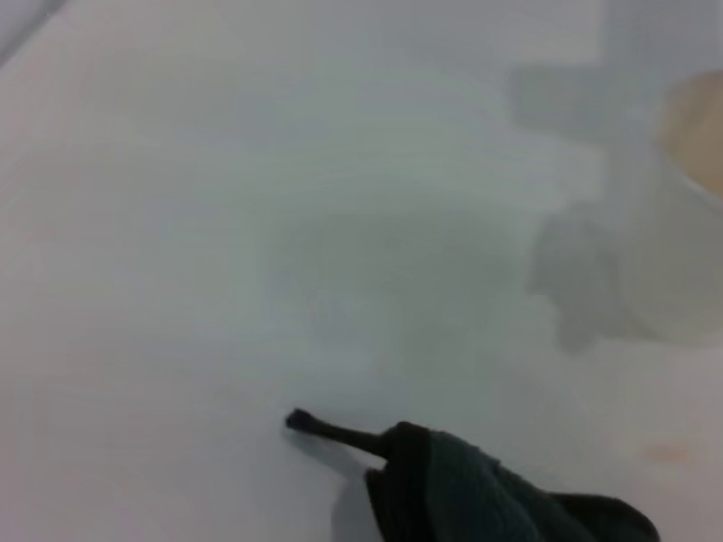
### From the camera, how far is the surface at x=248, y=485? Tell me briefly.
252 mm from the camera.

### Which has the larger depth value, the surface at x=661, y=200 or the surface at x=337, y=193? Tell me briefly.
The surface at x=337, y=193 is the more distant one.

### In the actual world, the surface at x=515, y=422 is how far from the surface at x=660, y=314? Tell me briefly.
That's roughly 68 mm.

